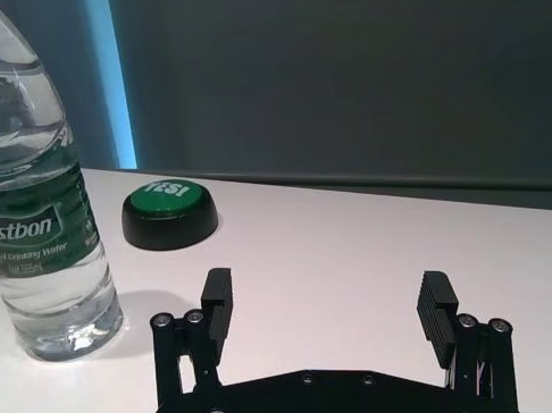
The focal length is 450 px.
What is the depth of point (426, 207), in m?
0.438
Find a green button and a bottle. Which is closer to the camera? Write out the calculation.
Green button: at (172, 196), depth ≈ 38.6 cm
Bottle: at (2, 142), depth ≈ 20.7 cm
Comparison: 20.7 < 38.6
Closer to the camera: bottle
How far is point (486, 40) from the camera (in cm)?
64.0
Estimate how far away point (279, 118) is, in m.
0.748
